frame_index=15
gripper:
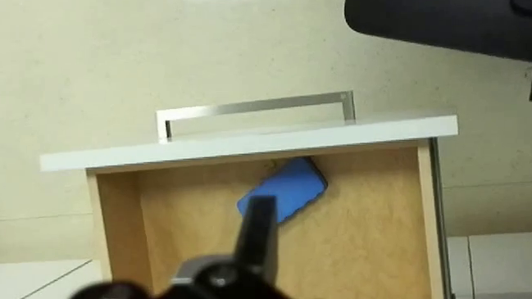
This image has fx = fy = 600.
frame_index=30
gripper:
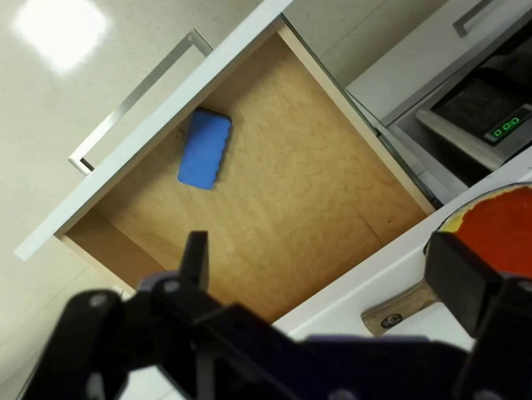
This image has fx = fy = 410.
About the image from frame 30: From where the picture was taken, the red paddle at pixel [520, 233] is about 0.43 m away.
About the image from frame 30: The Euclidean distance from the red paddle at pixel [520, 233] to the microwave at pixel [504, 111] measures 0.23 m.
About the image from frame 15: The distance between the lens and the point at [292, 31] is 1.32 m.
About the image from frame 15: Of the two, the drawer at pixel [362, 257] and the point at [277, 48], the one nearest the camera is the drawer at pixel [362, 257].
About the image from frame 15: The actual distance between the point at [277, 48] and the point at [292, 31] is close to 0.05 m.
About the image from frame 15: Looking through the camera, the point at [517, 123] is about 1.22 m away.
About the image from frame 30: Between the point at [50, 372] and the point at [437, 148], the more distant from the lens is the point at [437, 148].
